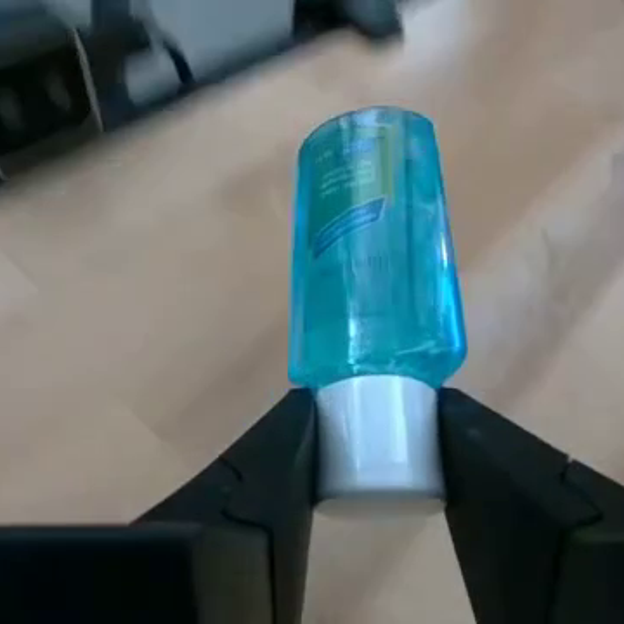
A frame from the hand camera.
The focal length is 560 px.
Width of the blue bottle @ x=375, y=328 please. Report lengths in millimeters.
It's about 34 mm across.
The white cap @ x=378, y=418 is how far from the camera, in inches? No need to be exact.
About 4 in from the camera.
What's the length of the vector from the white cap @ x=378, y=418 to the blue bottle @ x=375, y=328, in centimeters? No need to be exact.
roughly 2 cm
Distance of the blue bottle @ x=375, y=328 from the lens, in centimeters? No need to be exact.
Its depth is about 10 cm.
